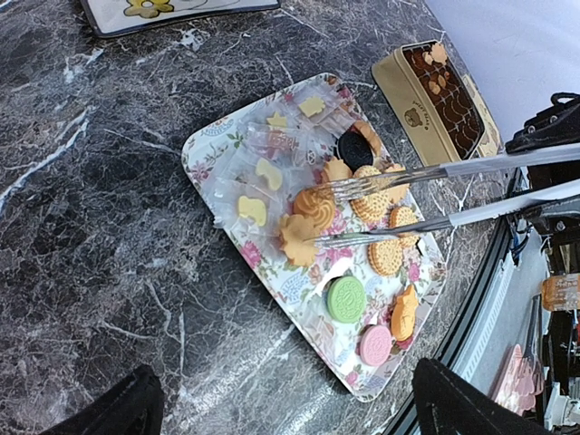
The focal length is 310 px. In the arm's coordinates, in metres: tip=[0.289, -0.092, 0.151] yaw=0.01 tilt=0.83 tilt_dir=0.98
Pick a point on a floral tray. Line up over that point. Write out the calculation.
Floral tray: pixel (296, 287)
Where the gripper would land: (186, 333)
Error right in the picture ≈ 0.092 m
Error up in the picture ≈ 0.035 m
Picture right, in the arm's axes = (cos(yaw), sin(yaw)) = (cos(0.01), sin(0.01)) = (1.000, 0.010)
Picture up, in the arm's axes = (-sin(yaw), cos(yaw)) = (-0.010, 1.000)
Move = error right · picture right + error up · picture up = 0.092 · (1.000, 0.010) + 0.035 · (-0.010, 1.000) = (0.092, 0.036) m
Goal = tip + move = (0.289, -0.092) + (0.092, 0.036) = (0.381, -0.056) m
Distance to move = √(0.092² + 0.036²) = 0.099 m
Lined up before moving (within 0.02 m)? 0.099 ≥ 0.02, so no
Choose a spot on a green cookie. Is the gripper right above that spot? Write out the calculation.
Green cookie: pixel (347, 298)
Where the gripper would land: (186, 333)
Error right in the picture ≈ 0.143 m
Error up in the picture ≈ 0.025 m
Picture right, in the arm's axes = (cos(yaw), sin(yaw)) = (cos(0.01), sin(0.01)) = (1.000, 0.010)
Picture up, in the arm's axes = (-sin(yaw), cos(yaw)) = (-0.010, 1.000)
Move = error right · picture right + error up · picture up = 0.143 · (1.000, 0.010) + 0.025 · (-0.010, 1.000) = (0.143, 0.026) m
Goal = tip + move = (0.289, -0.092) + (0.143, 0.026) = (0.432, -0.066) m
Distance to move = √(0.143² + 0.026²) = 0.145 m
Lined up (within 0.02 m)? 0.145 ≥ 0.02, so no
